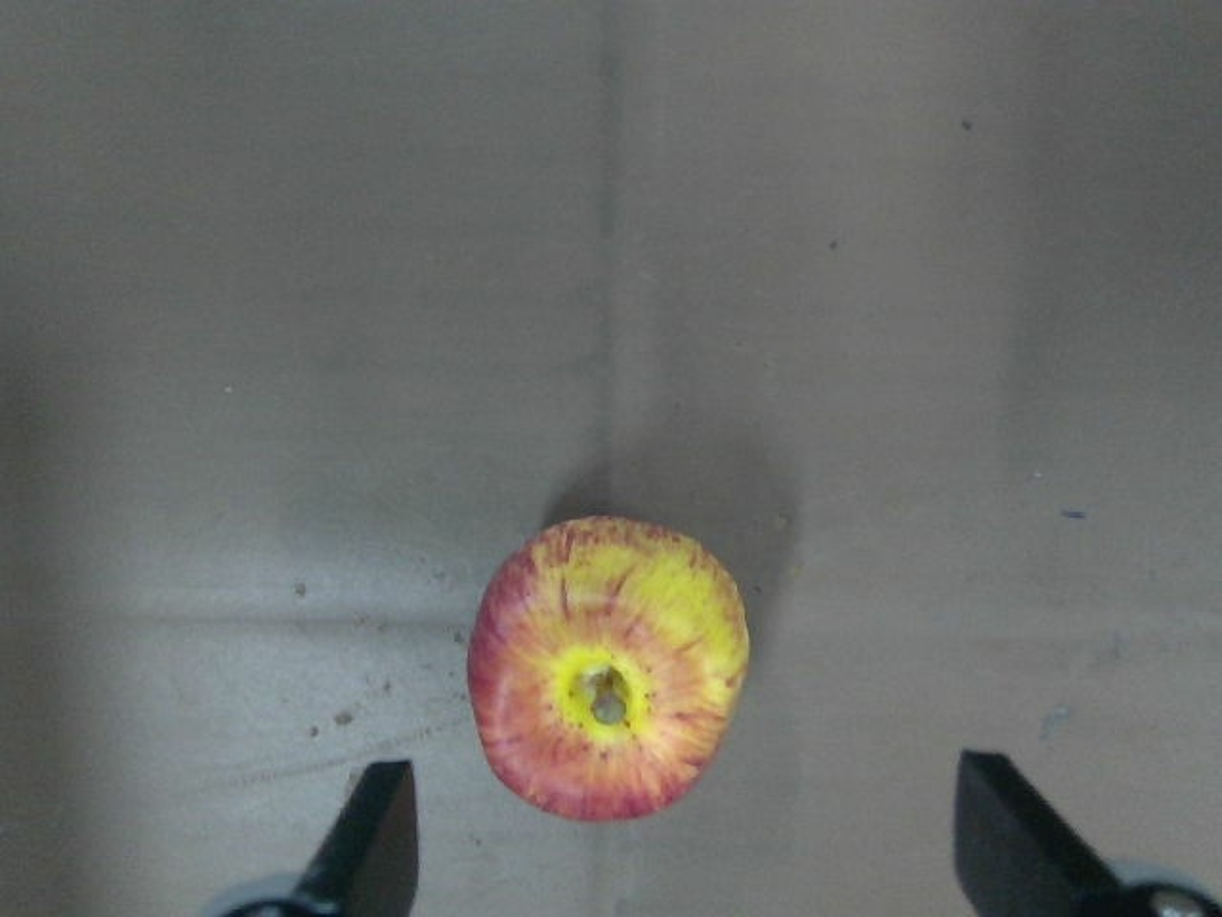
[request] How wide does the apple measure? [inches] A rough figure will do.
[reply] About 2 in.
